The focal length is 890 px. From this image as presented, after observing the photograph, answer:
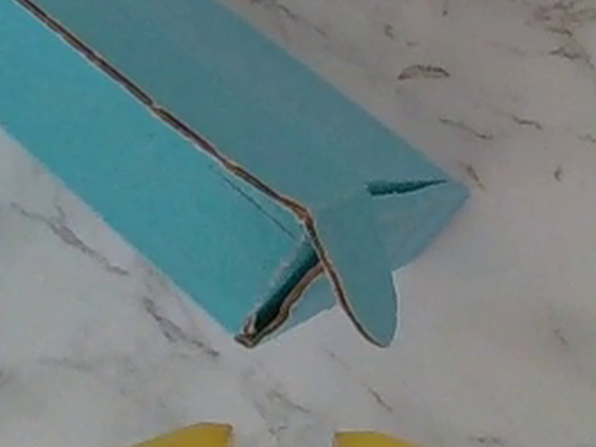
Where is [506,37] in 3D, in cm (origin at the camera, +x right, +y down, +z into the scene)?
(6.2, -5.5, 25.9)

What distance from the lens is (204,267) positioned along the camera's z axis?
0.139 meters

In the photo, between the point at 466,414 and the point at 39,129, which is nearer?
the point at 39,129

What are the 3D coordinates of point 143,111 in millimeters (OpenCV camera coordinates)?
(-24, -17, 137)

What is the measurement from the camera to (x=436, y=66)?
26.4 centimetres

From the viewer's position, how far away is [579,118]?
254 mm

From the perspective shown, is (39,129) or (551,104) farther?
(551,104)

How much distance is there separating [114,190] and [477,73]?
15.0 cm

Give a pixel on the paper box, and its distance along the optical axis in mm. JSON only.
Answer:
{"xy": [10, 12], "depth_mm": 143}

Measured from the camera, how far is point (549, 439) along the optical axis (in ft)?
0.831

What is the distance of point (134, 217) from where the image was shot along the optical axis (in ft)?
0.463

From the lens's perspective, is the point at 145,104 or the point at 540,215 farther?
the point at 540,215

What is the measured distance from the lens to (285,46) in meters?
0.275

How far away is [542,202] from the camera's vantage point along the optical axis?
0.256 metres

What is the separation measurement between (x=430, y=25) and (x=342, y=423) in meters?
0.120

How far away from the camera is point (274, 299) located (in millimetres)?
137

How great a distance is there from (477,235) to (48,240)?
5.40 inches

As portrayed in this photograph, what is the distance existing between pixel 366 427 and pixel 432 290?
4.4 cm
